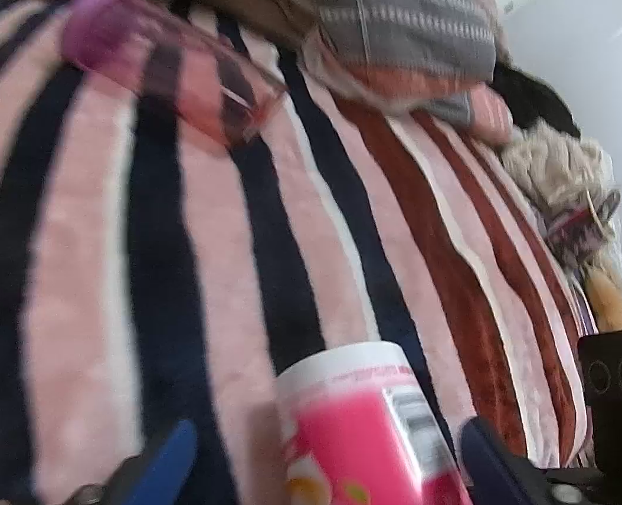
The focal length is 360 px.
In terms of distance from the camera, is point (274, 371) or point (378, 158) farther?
point (378, 158)

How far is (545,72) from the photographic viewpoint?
1593 millimetres

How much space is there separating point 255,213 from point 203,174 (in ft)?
0.126

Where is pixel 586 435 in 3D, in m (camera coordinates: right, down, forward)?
(0.365, 0.222, 0.328)

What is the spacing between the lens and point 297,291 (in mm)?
187

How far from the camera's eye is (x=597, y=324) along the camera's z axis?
54.4cm

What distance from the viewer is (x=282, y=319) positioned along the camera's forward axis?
0.567 feet

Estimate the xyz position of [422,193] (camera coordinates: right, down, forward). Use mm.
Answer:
(103, -58, 329)

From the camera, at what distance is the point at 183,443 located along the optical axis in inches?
3.62

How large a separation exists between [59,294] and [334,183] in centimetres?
19.5

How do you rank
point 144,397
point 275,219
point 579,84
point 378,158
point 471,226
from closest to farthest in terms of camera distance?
point 144,397 → point 275,219 → point 378,158 → point 471,226 → point 579,84

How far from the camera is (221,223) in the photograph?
0.185 meters

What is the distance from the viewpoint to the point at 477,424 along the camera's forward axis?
9.2 cm

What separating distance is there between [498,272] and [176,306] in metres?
0.312

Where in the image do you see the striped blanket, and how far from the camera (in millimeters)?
(51,274), 120 millimeters

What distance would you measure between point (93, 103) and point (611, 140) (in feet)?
7.919

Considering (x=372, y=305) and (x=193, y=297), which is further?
(x=372, y=305)

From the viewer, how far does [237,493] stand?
0.113 meters
